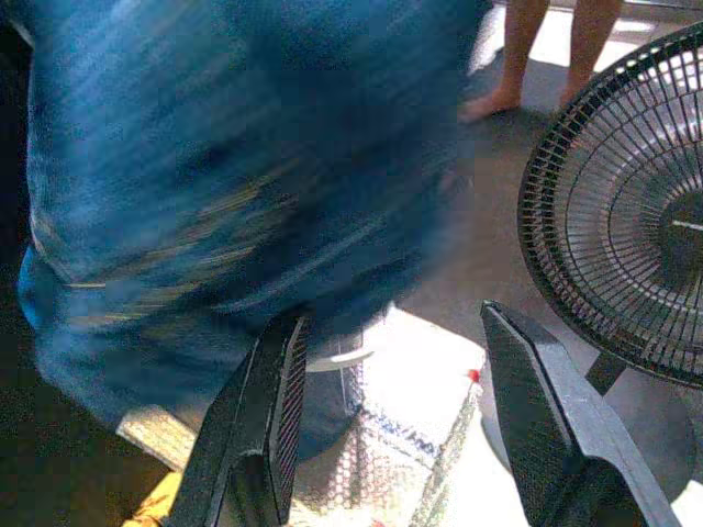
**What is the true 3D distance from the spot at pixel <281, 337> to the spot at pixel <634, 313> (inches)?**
~17.9 inches

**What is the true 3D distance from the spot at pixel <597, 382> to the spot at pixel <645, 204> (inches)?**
~13.2 inches

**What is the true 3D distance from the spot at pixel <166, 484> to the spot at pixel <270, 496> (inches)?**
~29.7 inches

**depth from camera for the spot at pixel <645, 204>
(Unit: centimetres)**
Maybe 39.4 centimetres.

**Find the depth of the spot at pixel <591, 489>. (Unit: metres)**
0.068 metres.

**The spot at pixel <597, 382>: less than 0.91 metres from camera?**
Yes.

